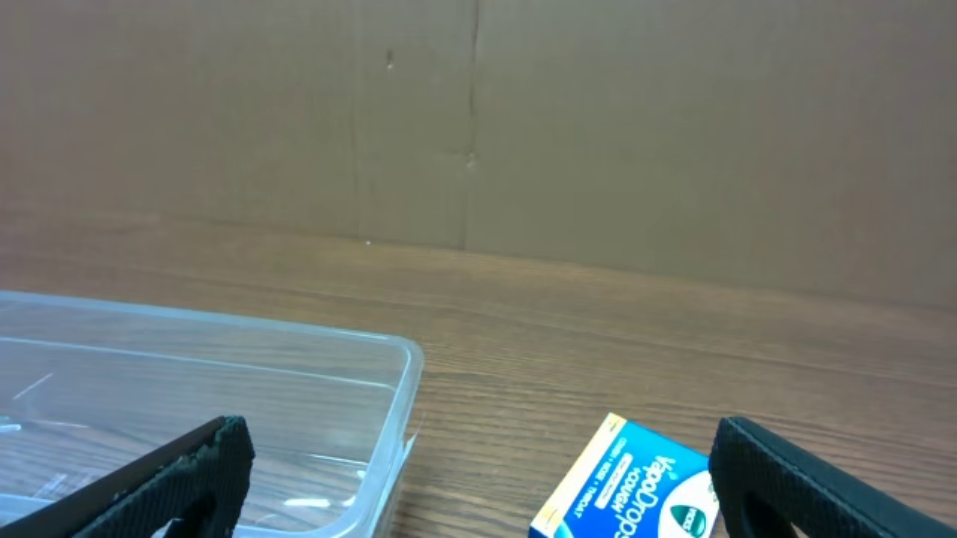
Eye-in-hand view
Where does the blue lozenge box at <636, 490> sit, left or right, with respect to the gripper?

right

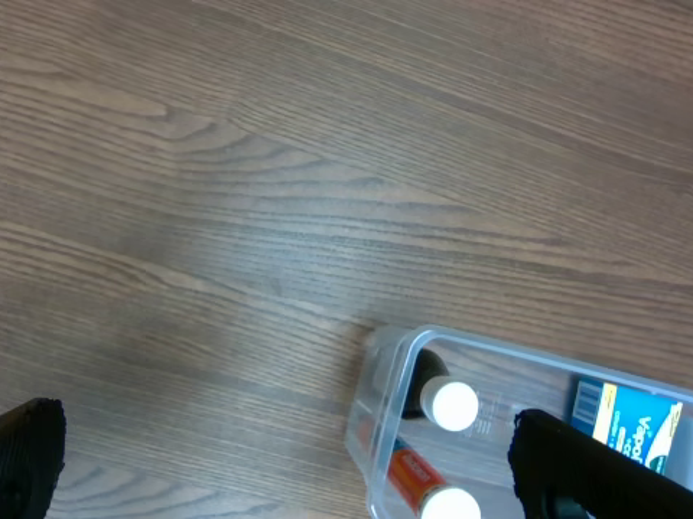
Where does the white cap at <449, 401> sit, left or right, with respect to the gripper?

right

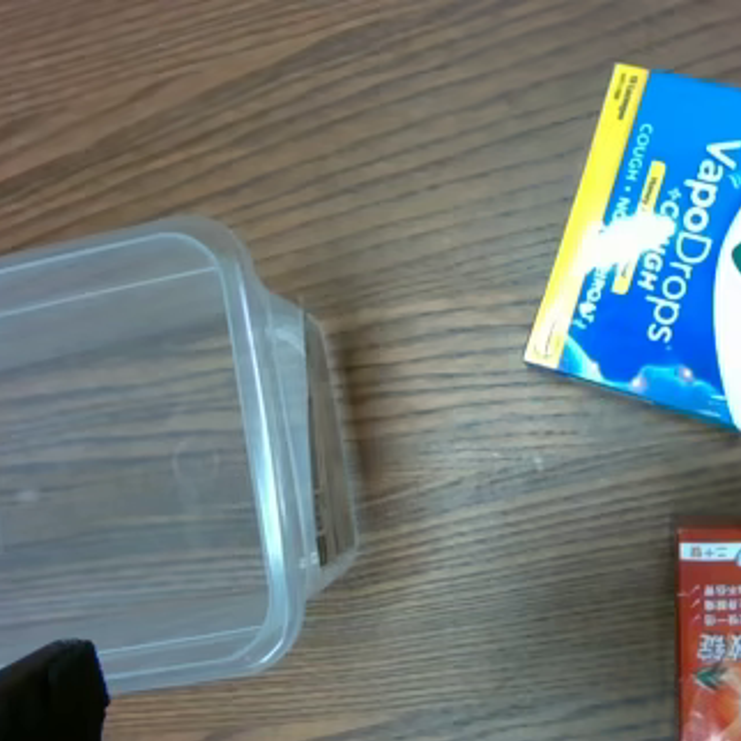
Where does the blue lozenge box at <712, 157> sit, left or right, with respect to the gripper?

right

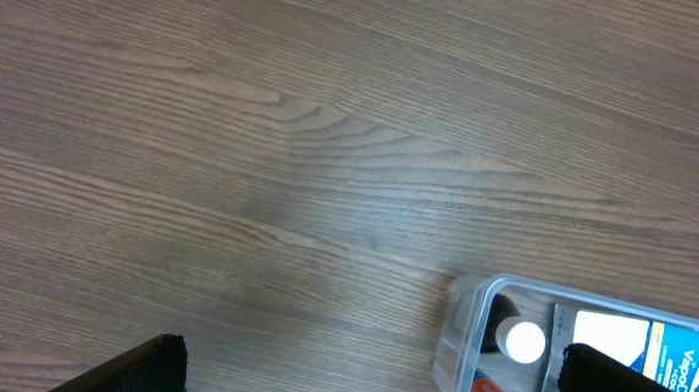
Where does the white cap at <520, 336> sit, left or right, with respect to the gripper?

right

